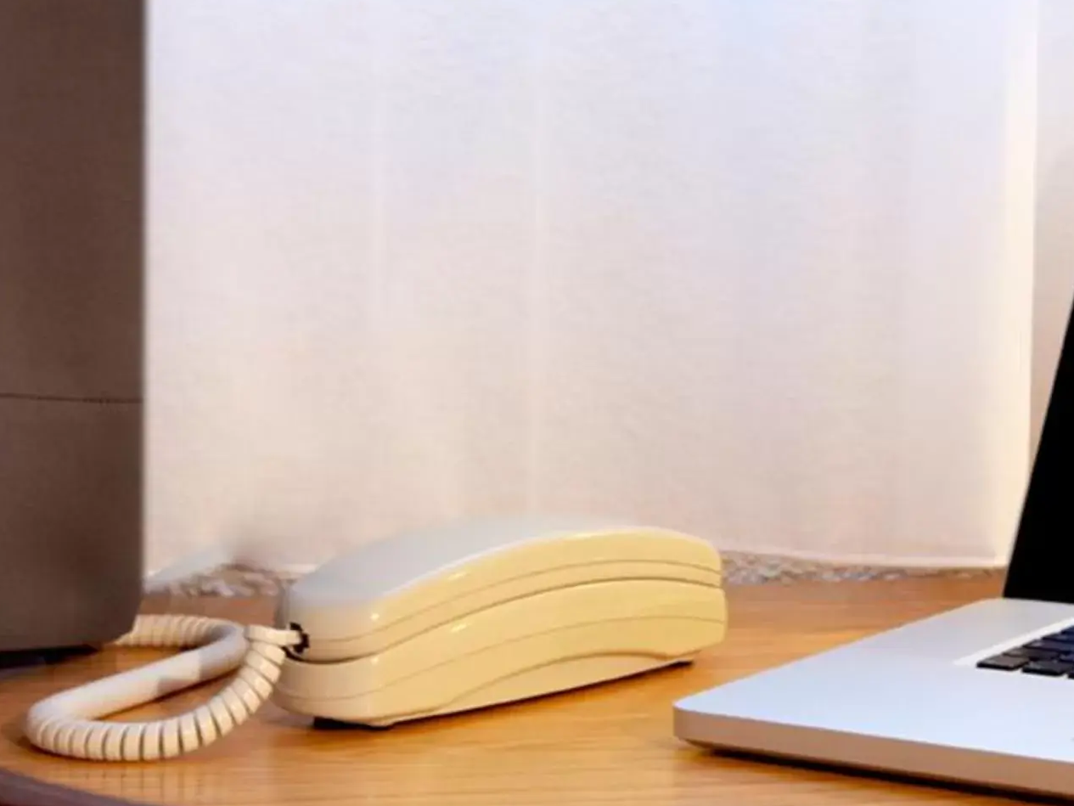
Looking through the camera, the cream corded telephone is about 1.11 m away.
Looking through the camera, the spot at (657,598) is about 1.20 m away.
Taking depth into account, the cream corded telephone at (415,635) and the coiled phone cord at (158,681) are 0.10 m apart.
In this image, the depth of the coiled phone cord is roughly 1.14 m.
